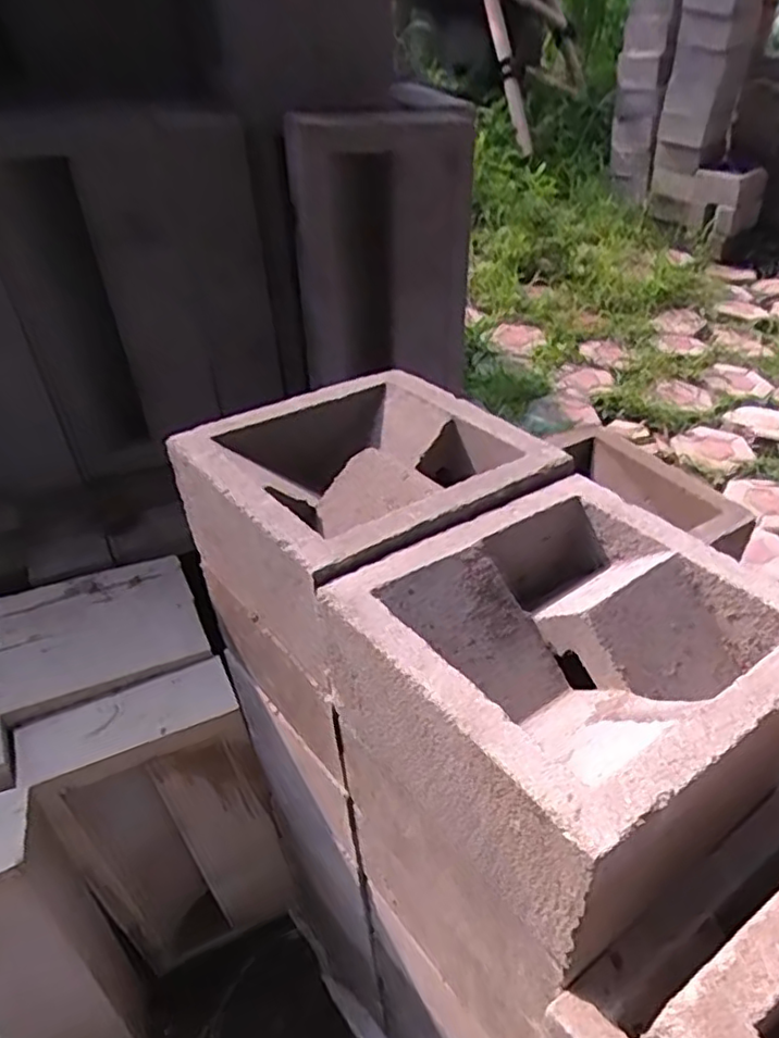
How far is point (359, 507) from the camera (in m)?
0.437
